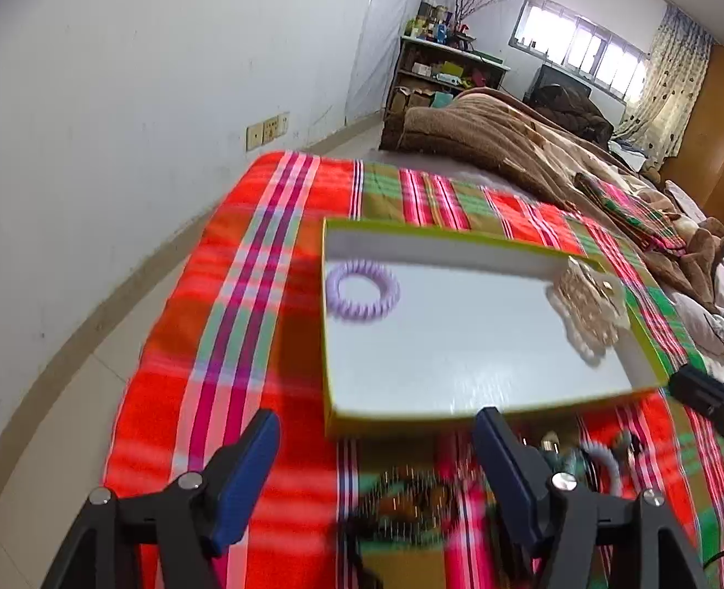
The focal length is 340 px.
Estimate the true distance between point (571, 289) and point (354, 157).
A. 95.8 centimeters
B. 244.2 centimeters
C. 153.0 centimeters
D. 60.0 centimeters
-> C
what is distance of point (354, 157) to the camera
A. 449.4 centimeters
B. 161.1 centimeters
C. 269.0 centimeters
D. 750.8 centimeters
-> B
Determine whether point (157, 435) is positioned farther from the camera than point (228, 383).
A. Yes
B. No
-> B
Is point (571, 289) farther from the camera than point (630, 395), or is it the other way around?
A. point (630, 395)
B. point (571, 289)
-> B
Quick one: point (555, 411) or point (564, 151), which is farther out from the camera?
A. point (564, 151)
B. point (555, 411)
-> A
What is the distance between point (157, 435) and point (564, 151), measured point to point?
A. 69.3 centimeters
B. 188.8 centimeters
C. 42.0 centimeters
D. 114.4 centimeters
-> D
